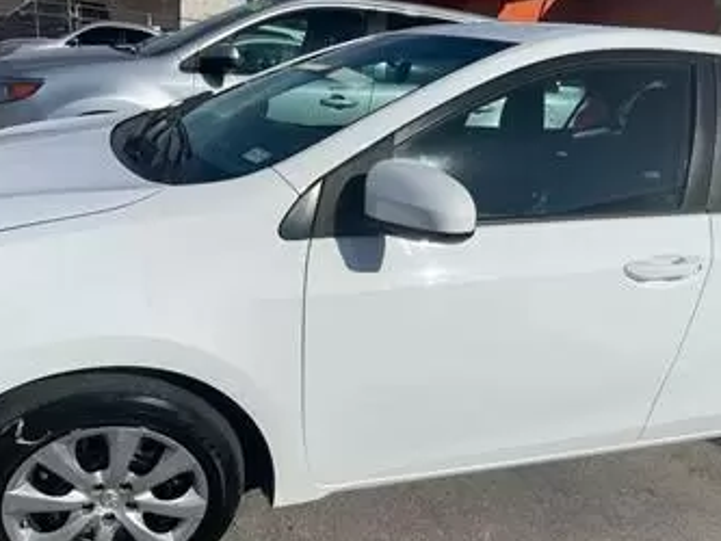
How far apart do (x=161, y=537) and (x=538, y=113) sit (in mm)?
1733

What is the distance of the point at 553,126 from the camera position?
7.57 feet

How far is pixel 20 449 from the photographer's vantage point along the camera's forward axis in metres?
1.70

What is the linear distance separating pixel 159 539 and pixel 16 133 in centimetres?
167

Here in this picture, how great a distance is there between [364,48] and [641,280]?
1.44 m

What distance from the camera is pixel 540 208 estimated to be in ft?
6.92

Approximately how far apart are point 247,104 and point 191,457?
136 cm

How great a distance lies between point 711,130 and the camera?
91.5 inches

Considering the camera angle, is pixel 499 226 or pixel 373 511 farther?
pixel 373 511

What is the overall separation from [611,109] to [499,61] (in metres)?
0.48

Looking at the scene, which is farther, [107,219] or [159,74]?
[159,74]

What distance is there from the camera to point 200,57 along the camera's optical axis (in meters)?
5.09

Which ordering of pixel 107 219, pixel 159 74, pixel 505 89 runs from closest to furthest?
1. pixel 107 219
2. pixel 505 89
3. pixel 159 74

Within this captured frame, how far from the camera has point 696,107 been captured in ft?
7.64

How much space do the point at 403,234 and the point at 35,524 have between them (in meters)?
1.29

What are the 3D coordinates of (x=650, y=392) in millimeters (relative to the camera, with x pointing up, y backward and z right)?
(-418, -2374, 974)

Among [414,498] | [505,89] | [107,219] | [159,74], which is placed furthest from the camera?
[159,74]

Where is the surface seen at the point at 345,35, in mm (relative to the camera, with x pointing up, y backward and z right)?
(1820, -5581, -135)

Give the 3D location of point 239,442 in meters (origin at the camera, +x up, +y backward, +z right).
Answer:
(-0.50, -1.96, -0.35)

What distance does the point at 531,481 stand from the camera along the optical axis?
2.75 metres

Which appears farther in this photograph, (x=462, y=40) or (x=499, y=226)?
(x=462, y=40)

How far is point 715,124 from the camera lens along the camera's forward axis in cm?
233

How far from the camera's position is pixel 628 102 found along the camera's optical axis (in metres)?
2.34
